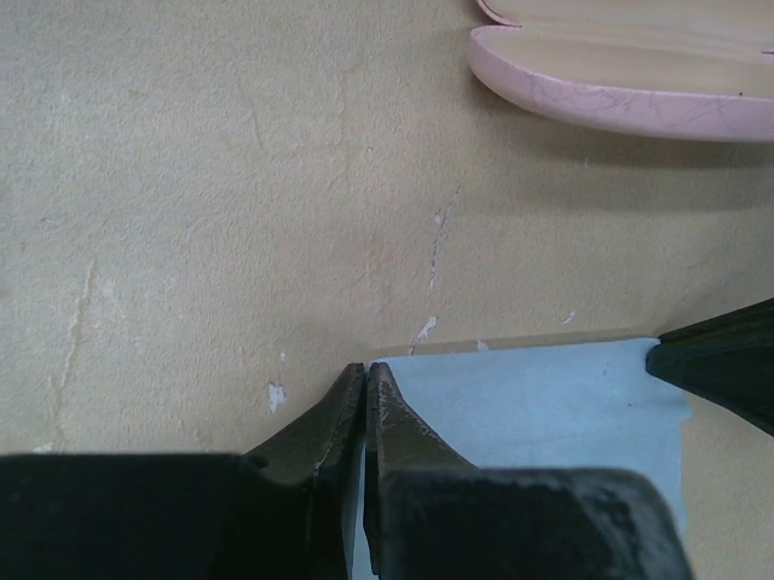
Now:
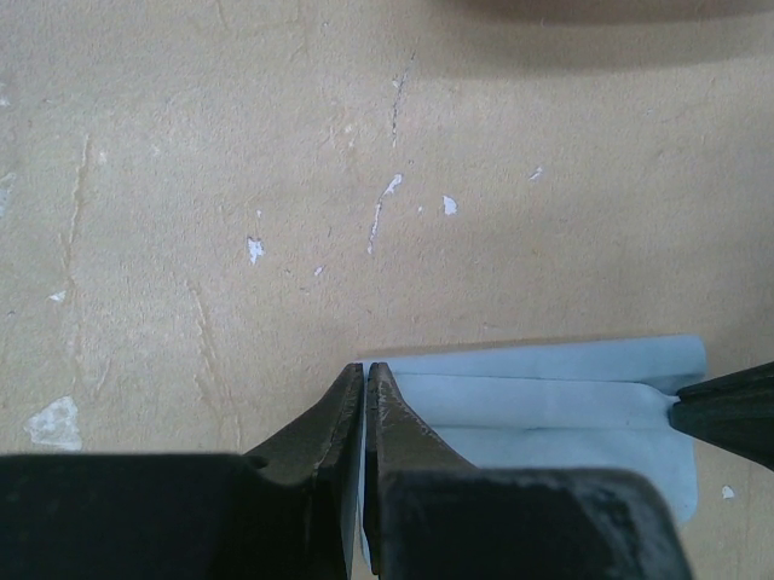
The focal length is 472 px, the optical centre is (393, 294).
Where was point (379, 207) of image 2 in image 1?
[410, 352]
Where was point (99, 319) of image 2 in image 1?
hidden
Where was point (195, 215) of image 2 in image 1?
[210, 359]
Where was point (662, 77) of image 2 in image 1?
[691, 224]
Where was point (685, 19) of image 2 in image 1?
[715, 167]
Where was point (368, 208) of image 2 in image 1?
[398, 353]
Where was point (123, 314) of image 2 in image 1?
hidden
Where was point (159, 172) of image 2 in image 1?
[171, 309]
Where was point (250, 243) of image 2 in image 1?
[270, 390]
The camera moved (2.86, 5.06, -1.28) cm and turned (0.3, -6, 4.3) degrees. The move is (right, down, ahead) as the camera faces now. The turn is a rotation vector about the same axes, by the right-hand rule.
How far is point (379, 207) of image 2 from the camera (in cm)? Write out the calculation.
Same point in image 1: (410, 352)
Lens distortion: small
With the camera's turn undone = (410, 352) rotated by (-0.3, 6, -4.3) degrees = (464, 352)
Disparity in y = 352 − 207 = 145 px
Pixels from centre = 352 − 294 = 58 px
Depth = (focal length × move down − pixels from centre × move ahead) ÷ disparity = (472 × 5.06 − 58 × (-1.28)) ÷ 145 = (2388.32 − (-74.24)) ÷ 145 = 2462.56 ÷ 145 = 17.0 cm
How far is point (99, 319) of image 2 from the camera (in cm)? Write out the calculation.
Same point in image 1: hidden, so can't triangulate
Depth by eye ≈ 15.4 cm
